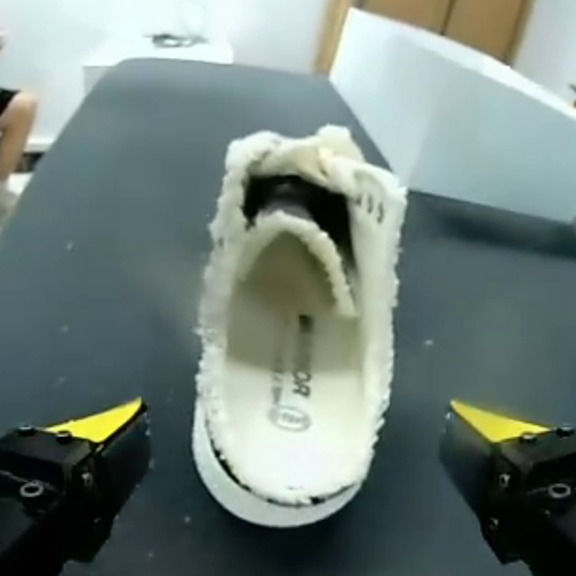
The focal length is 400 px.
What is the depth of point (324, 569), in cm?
13.2
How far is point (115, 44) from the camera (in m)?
1.108
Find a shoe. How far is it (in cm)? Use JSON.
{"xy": [302, 287], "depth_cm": 20.4}
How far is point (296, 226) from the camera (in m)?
0.165
